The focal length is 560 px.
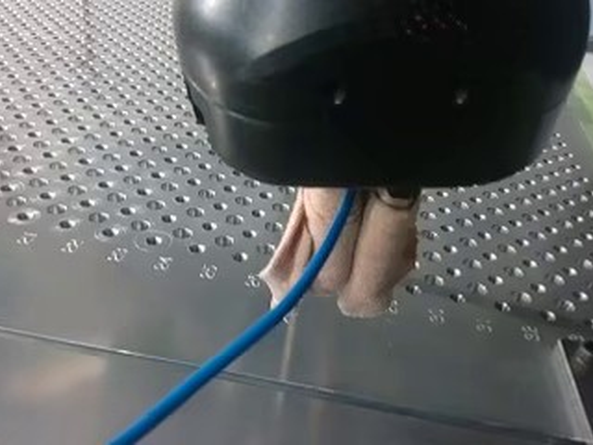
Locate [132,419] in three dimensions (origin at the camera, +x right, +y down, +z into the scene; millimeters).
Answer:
(-51, 61, 175)

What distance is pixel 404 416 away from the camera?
0.620 ft

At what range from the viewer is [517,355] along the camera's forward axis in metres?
0.222

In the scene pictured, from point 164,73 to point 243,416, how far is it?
1.108 ft

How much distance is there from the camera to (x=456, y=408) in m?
0.194

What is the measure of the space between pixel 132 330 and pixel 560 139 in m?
0.369

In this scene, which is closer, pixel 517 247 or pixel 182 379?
pixel 182 379

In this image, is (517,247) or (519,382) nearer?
(519,382)

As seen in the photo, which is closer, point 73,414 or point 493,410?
point 73,414

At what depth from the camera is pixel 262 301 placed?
23.1cm

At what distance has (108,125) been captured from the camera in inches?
14.18

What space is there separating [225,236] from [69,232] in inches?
2.69

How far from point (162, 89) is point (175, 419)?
29.7cm

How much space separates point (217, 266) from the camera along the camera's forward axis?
0.248 meters

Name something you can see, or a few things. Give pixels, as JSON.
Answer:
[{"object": "blue cable", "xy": [238, 342]}]

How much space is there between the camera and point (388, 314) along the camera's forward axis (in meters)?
0.233

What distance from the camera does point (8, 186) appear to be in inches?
11.14

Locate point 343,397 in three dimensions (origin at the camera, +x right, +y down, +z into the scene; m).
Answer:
(0.016, 0.061, 0.193)
